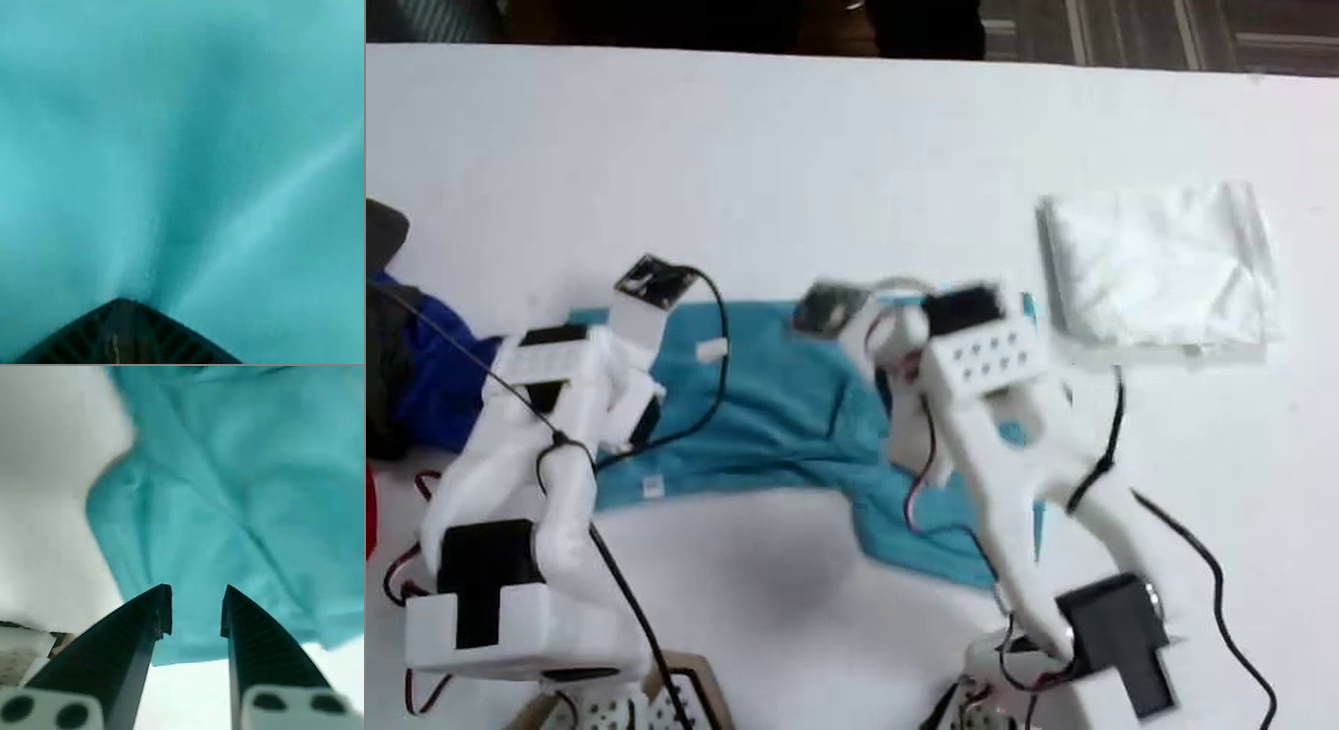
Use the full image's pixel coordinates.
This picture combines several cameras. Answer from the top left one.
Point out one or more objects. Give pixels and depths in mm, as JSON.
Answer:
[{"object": "teal shirt", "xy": [136, 92], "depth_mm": 112}]

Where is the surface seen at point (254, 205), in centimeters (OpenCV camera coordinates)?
(1.5, 0.5, 11.8)

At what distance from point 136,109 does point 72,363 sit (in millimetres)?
49

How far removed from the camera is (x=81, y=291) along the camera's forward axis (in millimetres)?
120

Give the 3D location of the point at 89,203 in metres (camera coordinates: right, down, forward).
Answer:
(-0.018, 0.004, 0.116)

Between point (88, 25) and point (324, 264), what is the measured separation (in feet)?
0.222

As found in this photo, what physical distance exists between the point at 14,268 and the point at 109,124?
0.034 m

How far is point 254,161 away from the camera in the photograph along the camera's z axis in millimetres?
117

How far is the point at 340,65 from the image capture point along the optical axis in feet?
0.375

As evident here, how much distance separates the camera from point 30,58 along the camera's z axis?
0.351ft

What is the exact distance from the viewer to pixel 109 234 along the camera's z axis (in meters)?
0.117

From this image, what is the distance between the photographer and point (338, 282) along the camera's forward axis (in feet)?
0.413

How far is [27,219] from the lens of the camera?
11.4 centimetres

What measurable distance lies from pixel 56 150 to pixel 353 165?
60 millimetres

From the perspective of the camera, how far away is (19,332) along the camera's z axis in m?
0.120
